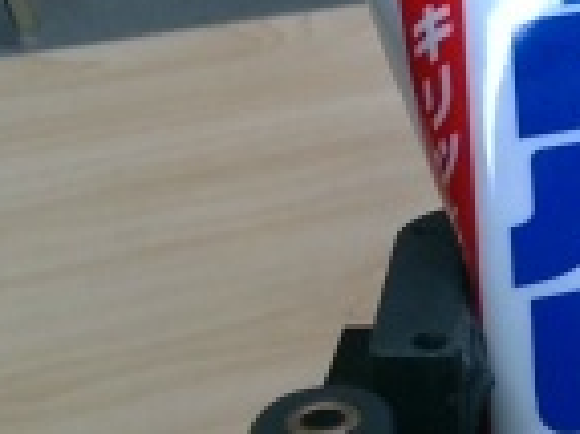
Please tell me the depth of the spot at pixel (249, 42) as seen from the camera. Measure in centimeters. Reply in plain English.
Measured from the camera, the spot at pixel (249, 42) is 43cm away.
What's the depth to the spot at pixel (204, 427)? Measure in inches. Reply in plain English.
Along the camera's viewing axis, the spot at pixel (204, 427) is 11in out.
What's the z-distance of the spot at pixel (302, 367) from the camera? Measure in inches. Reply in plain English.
The spot at pixel (302, 367) lies at roughly 12in from the camera.
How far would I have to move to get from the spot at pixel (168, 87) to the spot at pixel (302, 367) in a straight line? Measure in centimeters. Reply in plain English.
The actual distance between the spot at pixel (168, 87) and the spot at pixel (302, 367) is close to 16cm.
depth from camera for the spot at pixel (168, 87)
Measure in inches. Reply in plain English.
The z-distance from the camera to the spot at pixel (168, 87) is 16in.
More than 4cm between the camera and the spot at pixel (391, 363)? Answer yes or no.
yes
